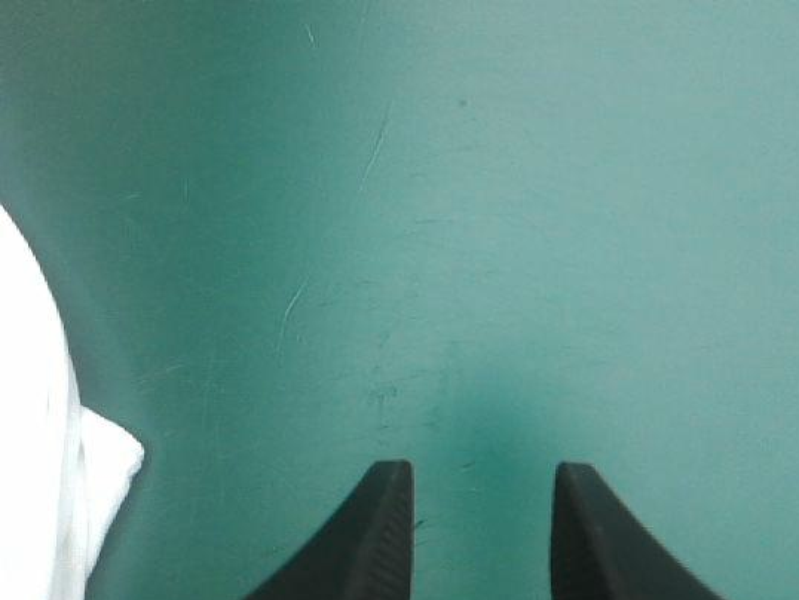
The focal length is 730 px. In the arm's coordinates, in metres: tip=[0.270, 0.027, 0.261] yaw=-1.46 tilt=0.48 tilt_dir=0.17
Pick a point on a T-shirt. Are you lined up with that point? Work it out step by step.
T-shirt: at (36, 505)
Spot straight below the gripper: (487, 451)
Error right in the picture ~ -0.184 m
Error up in the picture ~ -0.024 m
Picture right, in the arm's axes = (cos(yaw), sin(yaw)) = (cos(-1.46), sin(-1.46)) = (0.111, -0.994)
Picture up, in the arm's axes = (-sin(yaw), cos(yaw)) = (0.994, 0.111)
Move = error right * picture right + error up * picture up = -0.184 * (0.111, -0.994) + (-0.024) * (0.994, 0.111) = (-0.044, 0.180) m
New position = tip + move = (0.270, 0.027) + (-0.044, 0.180) = (0.226, 0.207) m
Length of the move = sqrt((-0.044)**2 + 0.180**2) = 0.185 m
Lined up (within 0.02 m)? 0.185 >= 0.02, so no
